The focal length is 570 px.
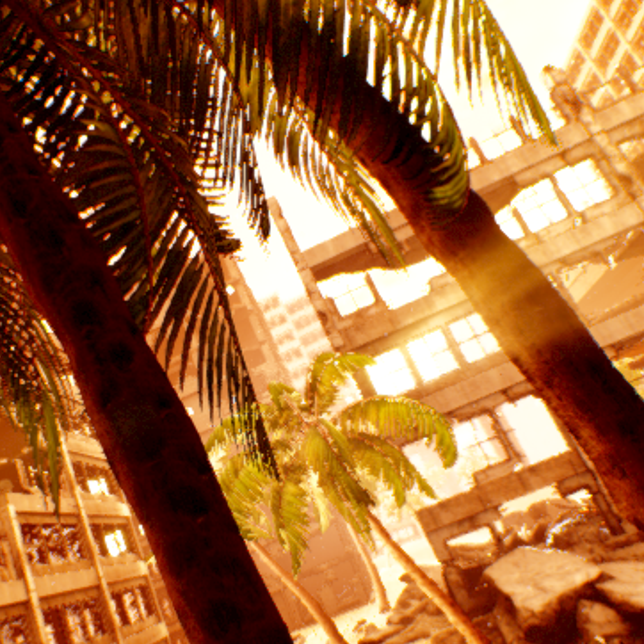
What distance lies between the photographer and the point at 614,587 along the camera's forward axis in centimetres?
1290

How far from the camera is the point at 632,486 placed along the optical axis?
260 centimetres

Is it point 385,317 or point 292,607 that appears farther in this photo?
point 292,607

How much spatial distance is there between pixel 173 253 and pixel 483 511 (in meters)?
15.7

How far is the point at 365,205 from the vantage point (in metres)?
6.63

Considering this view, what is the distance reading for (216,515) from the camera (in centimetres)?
114

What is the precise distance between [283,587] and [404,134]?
1535 inches

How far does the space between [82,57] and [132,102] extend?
0.27m

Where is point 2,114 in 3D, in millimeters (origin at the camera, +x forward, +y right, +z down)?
(1421, -811, -517)

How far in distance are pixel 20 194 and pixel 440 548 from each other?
1707 cm

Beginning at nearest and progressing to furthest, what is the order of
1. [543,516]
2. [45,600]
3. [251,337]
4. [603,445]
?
[603,445]
[45,600]
[543,516]
[251,337]

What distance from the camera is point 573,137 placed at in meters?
20.4

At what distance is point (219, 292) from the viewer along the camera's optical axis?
327 centimetres

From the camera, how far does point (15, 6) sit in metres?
2.16

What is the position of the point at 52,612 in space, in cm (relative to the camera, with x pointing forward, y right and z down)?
(2485, -1327, 1431)

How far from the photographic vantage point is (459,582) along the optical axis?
631 inches

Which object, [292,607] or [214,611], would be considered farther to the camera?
[292,607]

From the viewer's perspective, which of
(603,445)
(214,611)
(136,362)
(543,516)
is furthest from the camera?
(543,516)

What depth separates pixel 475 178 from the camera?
2021 centimetres

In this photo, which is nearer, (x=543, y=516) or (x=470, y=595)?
(x=470, y=595)

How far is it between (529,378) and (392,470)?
931 centimetres

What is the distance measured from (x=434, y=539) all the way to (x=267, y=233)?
15.0m

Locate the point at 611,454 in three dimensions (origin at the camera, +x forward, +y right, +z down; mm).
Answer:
(2617, 1234, 597)
